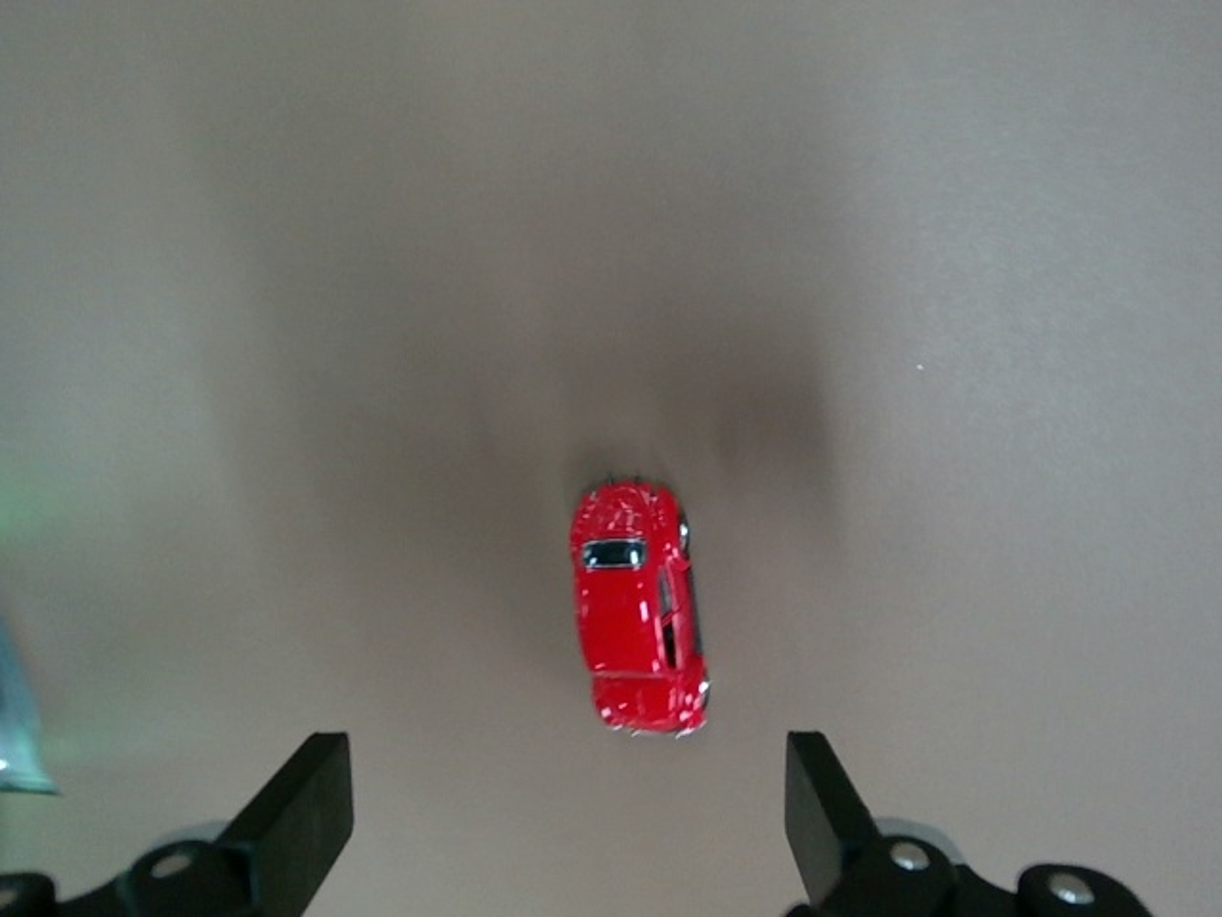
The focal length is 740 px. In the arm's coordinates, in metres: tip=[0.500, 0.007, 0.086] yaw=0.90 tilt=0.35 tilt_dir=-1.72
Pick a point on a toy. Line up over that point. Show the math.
Toy: pixel (636, 633)
Going straight down, the gripper lands at: (648, 616)
Offset right in the image ≈ -0.004 m
Offset up in the image ≈ -0.007 m
Image right, in the arm's axes = (cos(yaw), sin(yaw)) = (cos(0.90), sin(0.90)) = (0.622, 0.783)
Image up, in the arm's axes = (-sin(yaw), cos(yaw)) = (-0.783, 0.622)
Move = offset right * image right + offset up * image up = -0.004 * (0.622, 0.783) + (-0.007) * (-0.783, 0.622) = (0.003, -0.007) m
New position = tip + move = (0.500, 0.007) + (0.003, -0.007) = (0.503, 0.000) m
Length of the move = sqrt(0.003^2 + (-0.007)^2) = 0.008 m
Lined up already (within 0.02 m)? 0.008 < 0.02, so yes
